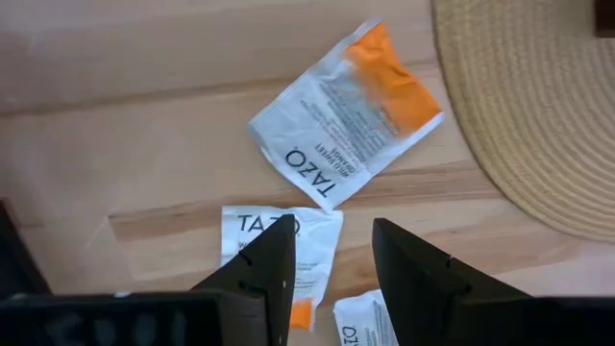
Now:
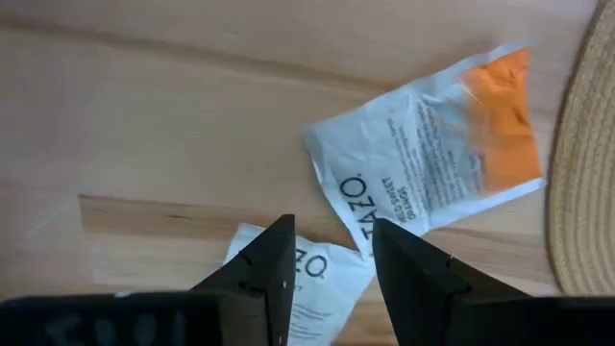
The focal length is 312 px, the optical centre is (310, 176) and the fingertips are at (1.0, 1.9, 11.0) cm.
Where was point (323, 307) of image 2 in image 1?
[307, 258]
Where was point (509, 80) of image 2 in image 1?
[377, 47]
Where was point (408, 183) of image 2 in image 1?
[337, 144]
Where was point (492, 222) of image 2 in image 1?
[421, 157]
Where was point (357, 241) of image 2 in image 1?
[317, 200]
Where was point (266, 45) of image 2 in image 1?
[199, 75]
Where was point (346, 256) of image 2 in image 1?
[314, 215]
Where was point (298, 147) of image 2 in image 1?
[245, 140]
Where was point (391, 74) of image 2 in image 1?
[293, 69]
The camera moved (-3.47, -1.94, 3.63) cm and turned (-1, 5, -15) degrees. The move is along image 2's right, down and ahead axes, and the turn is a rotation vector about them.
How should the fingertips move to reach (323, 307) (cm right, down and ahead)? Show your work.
Same point in image 1: (307, 258)
Lens distortion: small
With the camera's turn undone = (307, 258) rotated by (1, -5, 15) degrees = (260, 246)
Disparity in x = 260 - 323 = -63 px
Pixels from centre = 260 - 310 = -50 px
Depth = (focal length * move right - pixels from centre * move ahead) / disparity = (312 * (-3.47) - (-50) * 3.63) / (-63) = (-1082.64 - (-181.5)) / (-63) = -901.14 / (-63) = 14.3 cm
Right of the camera = (x - centre x) * depth / focal length = (323 - 310) * 14.3 / 312 = 0.6 cm
Down from the camera = (y - centre y) * depth / focal length = (307 - 176) * 14.3 / 312 = 6.0 cm
Offset = (right, down, depth) - fingertips = (0.6, 6.0, 14.3) - (1.0, 1.9, 11.0) = (-0.4, 4.1, 3.3) cm
Between the fingers? no
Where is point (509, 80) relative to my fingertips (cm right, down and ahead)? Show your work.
Same point in image 1: (377, 47)
Lens distortion: small
With the camera's turn undone = (377, 47) rotated by (1, -5, 15) degrees = (381, 61)
Disparity in x = 381 - 509 = -128 px
Pixels from centre = 381 - 310 = 71 px
Depth = (focal length * move right - pixels from centre * move ahead) / disparity = (312 * (-3.47) - 71 * 3.63) / (-128) = (-1082.64 - 257.73) / (-128) = -1340.37 / (-128) = 10.5 cm
Right of the camera = (x - centre x) * depth / focal length = (509 - 310) * 10.5 / 312 = 6.7 cm
Down from the camera = (y - centre y) * depth / focal length = (80 - 176) * 10.5 / 312 = -3.2 cm
Offset = (right, down, depth) - fingertips = (6.7, -3.2, 10.5) - (1.0, 1.9, 11.0) = (5.7, -5.1, -0.5) cm
Between the fingers? no
